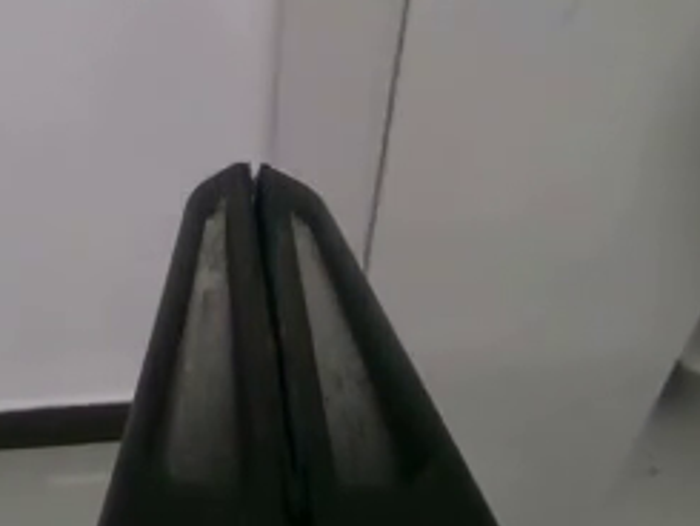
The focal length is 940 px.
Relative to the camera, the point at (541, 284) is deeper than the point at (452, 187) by 89 millimeters.
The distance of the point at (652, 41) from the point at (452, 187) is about 129 millimeters.
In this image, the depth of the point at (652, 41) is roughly 532 millimeters.
